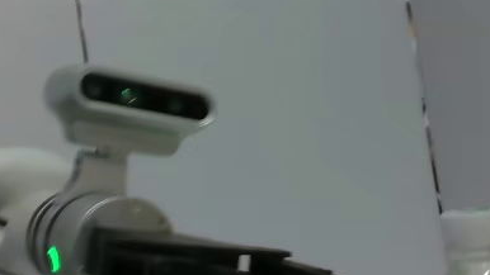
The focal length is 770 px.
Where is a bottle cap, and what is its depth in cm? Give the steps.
Location: (469, 230)
Endpoints: (471, 210), (475, 249)
Size in pixels = √((475 - 471)² + (249 - 210)²) = 39 px
Actual size ≈ 2.0 cm
Distance from the camera = focal length · actual size / size in pixels = 770 · 2.0 / 39 = 39.5 cm
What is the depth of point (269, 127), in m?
0.907
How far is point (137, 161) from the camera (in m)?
0.858
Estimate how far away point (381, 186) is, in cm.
94.4
